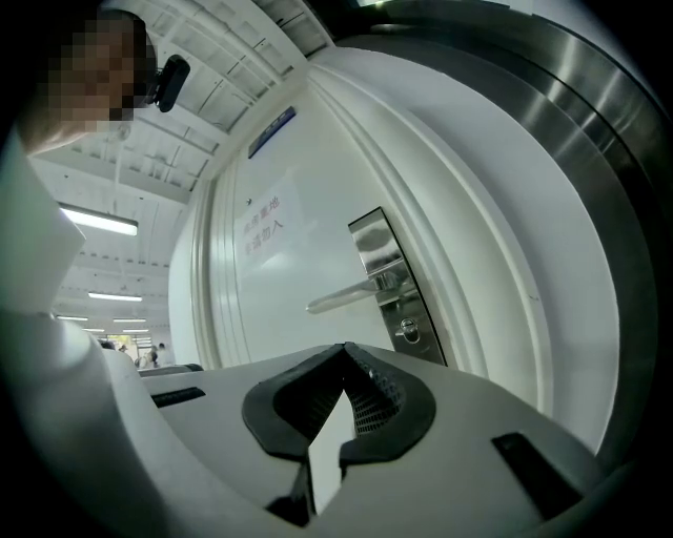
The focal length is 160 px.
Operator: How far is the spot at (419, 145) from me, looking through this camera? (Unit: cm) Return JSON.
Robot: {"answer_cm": 20}
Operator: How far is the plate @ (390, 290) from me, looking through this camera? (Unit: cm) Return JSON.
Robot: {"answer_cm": 23}
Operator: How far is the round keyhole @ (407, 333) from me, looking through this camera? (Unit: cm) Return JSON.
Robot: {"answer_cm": 21}
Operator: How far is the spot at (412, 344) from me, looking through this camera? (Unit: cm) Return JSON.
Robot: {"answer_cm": 20}
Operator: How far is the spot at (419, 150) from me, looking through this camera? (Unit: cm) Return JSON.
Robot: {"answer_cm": 20}
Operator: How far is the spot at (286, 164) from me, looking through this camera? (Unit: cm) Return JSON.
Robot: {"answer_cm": 44}
